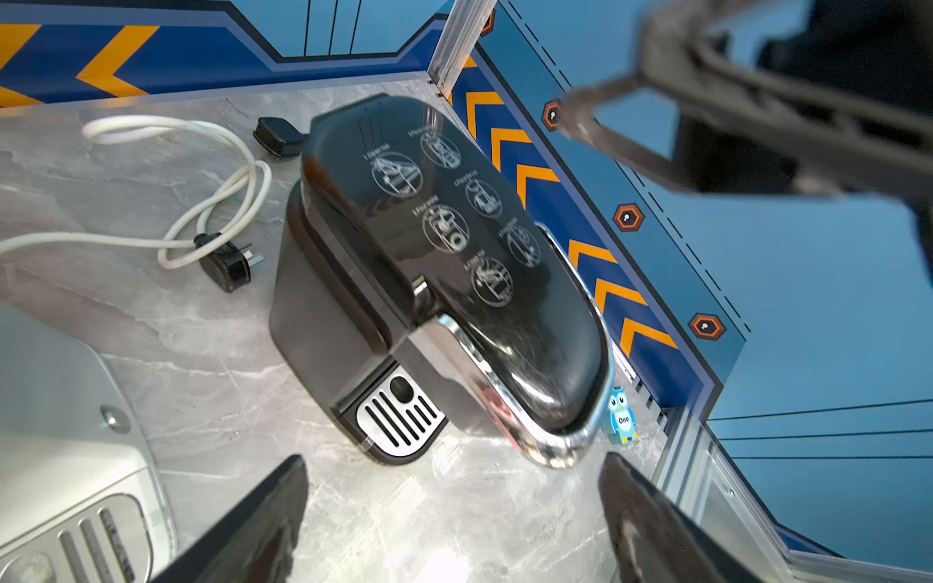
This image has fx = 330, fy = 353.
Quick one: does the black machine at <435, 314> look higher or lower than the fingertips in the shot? Higher
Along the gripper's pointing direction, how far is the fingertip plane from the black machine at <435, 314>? Roughly 61 millimeters
